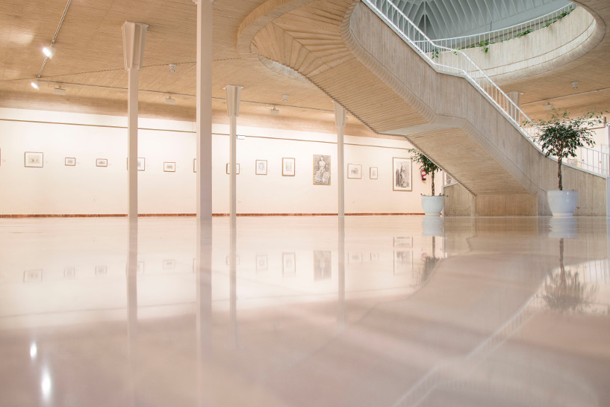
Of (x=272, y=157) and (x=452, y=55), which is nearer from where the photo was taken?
(x=452, y=55)

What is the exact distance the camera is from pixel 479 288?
1.11 metres

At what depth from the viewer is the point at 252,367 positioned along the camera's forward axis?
0.52m

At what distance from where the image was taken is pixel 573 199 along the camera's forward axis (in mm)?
14828

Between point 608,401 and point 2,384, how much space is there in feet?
1.74

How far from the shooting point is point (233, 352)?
58 cm

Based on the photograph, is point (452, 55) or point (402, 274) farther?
point (452, 55)

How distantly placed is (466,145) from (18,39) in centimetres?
1306

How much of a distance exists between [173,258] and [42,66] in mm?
17254

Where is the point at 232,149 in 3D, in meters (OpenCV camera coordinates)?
(-2.66, -1.98, 18.39)

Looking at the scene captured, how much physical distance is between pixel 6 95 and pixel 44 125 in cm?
174

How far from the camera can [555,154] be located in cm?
1567

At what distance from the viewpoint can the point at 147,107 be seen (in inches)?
878

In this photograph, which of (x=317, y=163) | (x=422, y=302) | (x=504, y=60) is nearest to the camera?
(x=422, y=302)

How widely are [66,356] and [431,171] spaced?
18.5m

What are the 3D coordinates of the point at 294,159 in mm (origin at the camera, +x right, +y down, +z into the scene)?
(-535, -2250, 25546)

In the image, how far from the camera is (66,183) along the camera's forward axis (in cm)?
2072

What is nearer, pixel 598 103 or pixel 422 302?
pixel 422 302

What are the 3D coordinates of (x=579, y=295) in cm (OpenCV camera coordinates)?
(54, 18, 100)

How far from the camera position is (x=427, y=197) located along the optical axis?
62.5 ft

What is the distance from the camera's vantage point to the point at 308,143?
26.1 metres

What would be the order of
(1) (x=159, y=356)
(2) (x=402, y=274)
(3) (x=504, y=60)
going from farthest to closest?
(3) (x=504, y=60), (2) (x=402, y=274), (1) (x=159, y=356)

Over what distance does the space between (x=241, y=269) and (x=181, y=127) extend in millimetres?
22312
